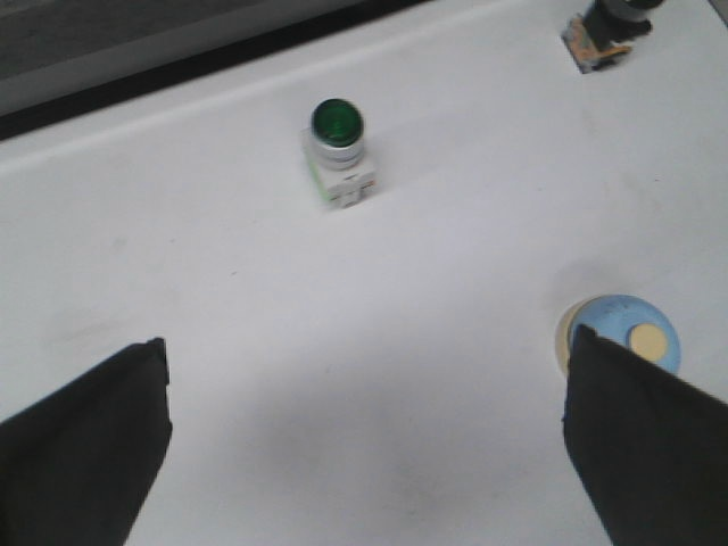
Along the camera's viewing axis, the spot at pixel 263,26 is 34.3 centimetres out.
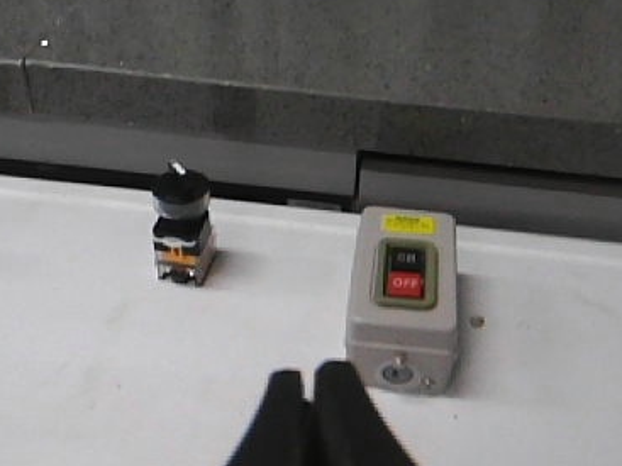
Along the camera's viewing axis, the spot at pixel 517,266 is 54.3 centimetres out.
